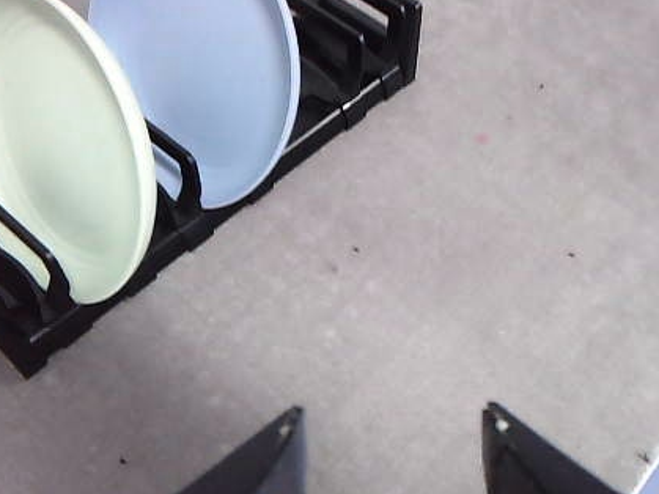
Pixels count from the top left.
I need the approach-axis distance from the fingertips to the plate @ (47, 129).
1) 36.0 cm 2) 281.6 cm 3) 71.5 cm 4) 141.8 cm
1)
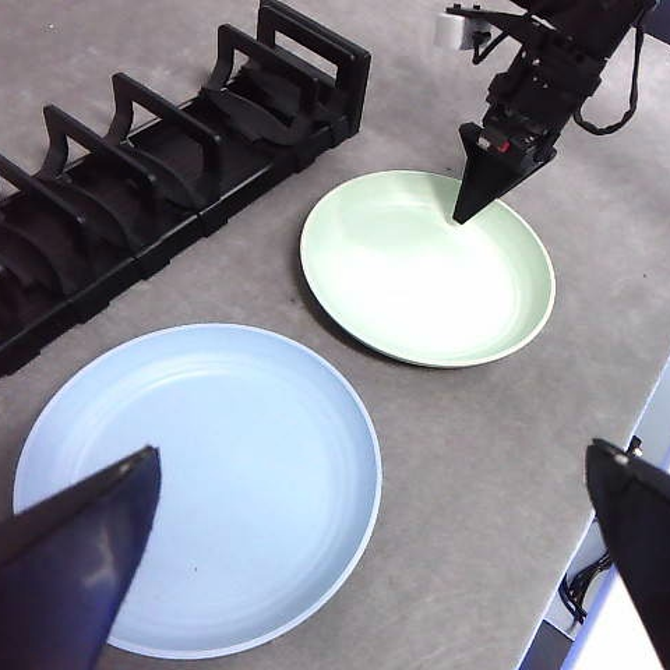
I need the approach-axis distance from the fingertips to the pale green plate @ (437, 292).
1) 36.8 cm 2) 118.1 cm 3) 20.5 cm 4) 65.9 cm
1)
